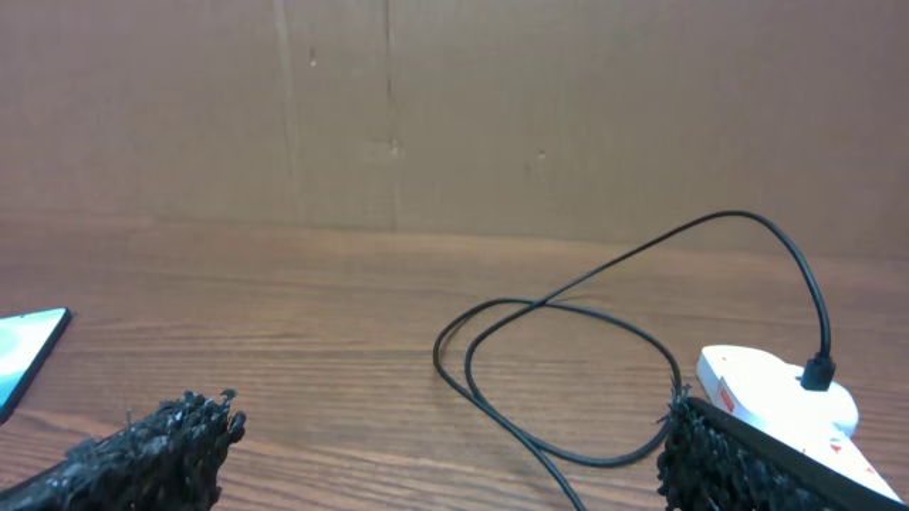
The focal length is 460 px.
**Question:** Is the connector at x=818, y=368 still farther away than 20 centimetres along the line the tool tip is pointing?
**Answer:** No.

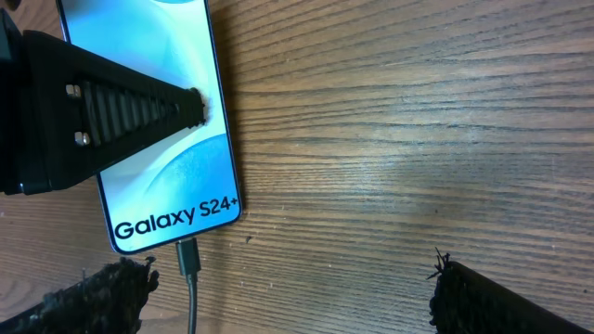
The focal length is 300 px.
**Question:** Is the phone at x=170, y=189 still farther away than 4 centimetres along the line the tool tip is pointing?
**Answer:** Yes.

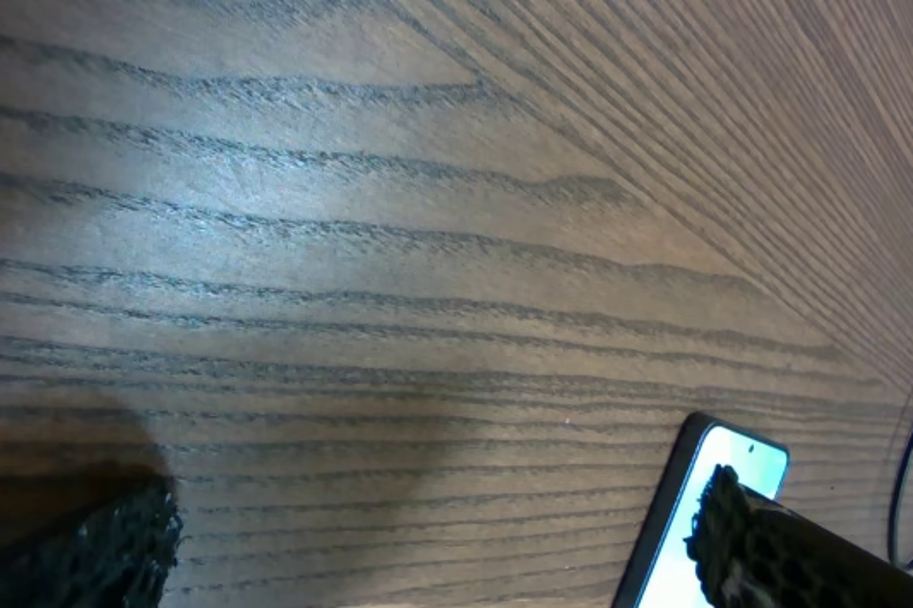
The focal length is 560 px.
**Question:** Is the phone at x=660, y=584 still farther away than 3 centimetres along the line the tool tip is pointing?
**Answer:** Yes.

